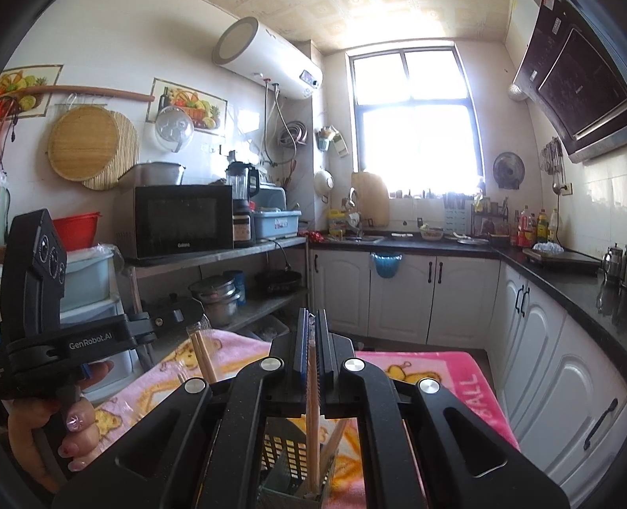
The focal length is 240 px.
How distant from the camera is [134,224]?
0.668 meters

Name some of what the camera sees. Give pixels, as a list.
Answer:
- chopsticks (313,412)

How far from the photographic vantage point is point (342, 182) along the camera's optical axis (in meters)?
2.063

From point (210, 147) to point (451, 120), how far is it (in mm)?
1942

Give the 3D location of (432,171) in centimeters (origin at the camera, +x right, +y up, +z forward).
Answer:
(100.4, 70.5, 178.4)

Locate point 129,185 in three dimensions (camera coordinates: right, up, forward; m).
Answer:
(-0.718, 0.272, 0.717)

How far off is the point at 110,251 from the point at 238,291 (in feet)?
2.087

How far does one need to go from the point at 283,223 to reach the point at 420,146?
137.3 cm

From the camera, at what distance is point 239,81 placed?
4.594 ft

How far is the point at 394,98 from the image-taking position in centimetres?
183.7

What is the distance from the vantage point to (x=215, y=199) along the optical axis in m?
0.858

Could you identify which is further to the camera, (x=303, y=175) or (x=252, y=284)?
(x=303, y=175)

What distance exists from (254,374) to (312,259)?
5.291 ft

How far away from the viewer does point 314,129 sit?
181.9 centimetres

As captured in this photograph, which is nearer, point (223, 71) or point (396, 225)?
point (223, 71)

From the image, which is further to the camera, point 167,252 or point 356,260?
point 356,260

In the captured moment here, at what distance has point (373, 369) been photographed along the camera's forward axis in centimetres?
7.5

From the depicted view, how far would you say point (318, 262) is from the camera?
5.470ft
